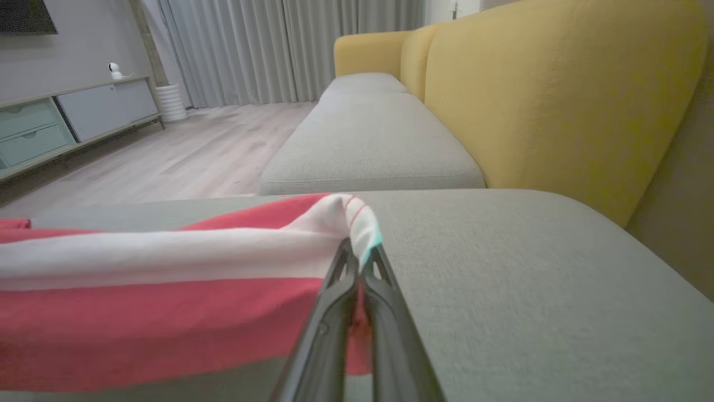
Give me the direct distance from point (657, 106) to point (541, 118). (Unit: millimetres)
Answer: 198 mm.
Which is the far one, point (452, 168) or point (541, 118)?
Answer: Point (452, 168).
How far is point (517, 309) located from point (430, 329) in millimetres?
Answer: 88 mm.
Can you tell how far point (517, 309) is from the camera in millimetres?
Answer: 255 mm.
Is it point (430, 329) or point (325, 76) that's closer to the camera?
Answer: Point (430, 329).
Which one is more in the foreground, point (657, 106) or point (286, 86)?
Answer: Point (657, 106).
